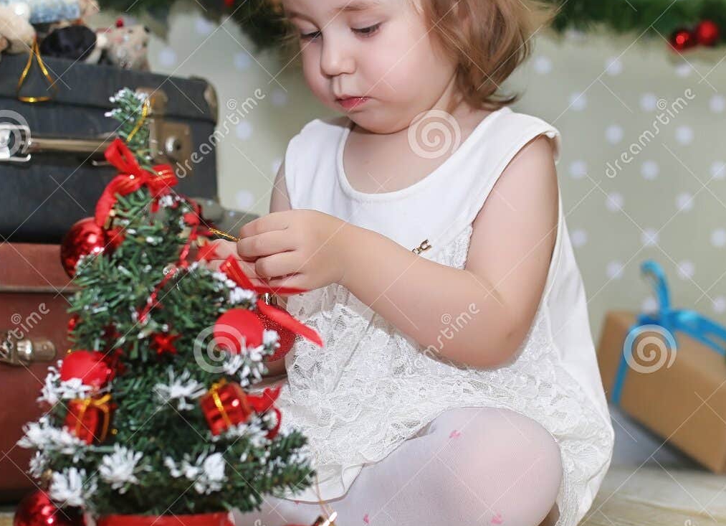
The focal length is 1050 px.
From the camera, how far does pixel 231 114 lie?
5.86ft

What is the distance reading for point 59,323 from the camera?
122cm

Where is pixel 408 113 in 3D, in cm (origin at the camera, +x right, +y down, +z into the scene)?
(5, -16, 112)

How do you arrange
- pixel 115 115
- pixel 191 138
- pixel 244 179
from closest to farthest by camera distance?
pixel 115 115
pixel 191 138
pixel 244 179

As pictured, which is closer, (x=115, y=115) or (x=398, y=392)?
(x=115, y=115)

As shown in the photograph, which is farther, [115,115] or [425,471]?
[425,471]

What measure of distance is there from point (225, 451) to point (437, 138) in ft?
1.75

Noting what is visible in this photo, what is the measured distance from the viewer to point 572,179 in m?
1.99

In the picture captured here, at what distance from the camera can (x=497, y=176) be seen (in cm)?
106

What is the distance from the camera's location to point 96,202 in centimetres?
126

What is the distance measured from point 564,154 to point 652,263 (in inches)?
10.4

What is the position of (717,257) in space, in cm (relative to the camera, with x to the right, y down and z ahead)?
(69, -1, 206)

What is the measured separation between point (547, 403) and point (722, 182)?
1.18 meters

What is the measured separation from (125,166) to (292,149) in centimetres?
53

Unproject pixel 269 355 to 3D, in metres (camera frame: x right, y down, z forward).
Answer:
(-0.07, 0.07, 0.76)

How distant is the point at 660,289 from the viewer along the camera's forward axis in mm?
1900

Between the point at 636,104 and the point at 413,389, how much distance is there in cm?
118

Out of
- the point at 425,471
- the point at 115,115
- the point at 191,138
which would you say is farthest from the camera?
the point at 191,138

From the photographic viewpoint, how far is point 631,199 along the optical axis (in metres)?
2.02

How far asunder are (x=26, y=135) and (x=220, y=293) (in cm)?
56

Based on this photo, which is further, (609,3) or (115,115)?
(609,3)

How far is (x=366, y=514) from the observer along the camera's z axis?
98cm

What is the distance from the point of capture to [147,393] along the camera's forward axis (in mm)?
718
